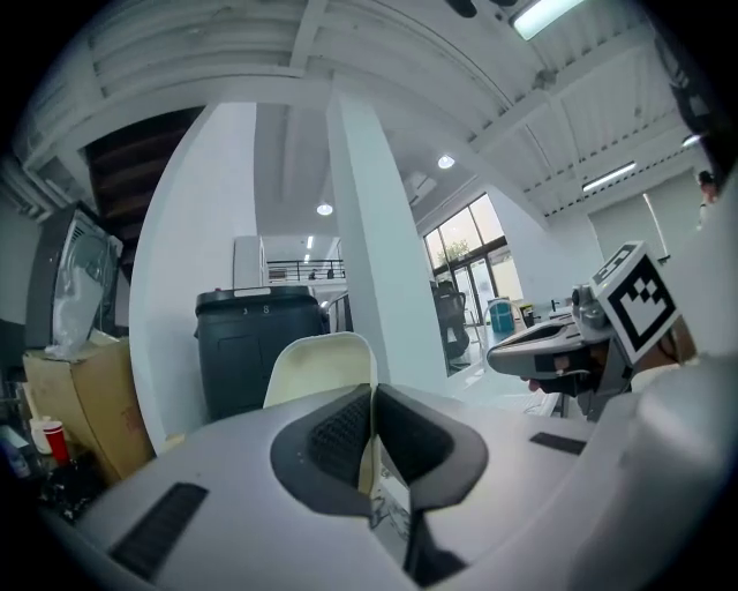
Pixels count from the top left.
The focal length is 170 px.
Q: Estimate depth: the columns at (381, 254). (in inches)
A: about 19.6 in
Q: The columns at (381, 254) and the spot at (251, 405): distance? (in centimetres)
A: about 70.3 cm
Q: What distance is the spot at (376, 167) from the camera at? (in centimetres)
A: about 57.8 cm
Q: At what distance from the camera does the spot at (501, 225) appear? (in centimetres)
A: about 408.7 cm
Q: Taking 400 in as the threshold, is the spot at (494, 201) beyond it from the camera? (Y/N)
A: N
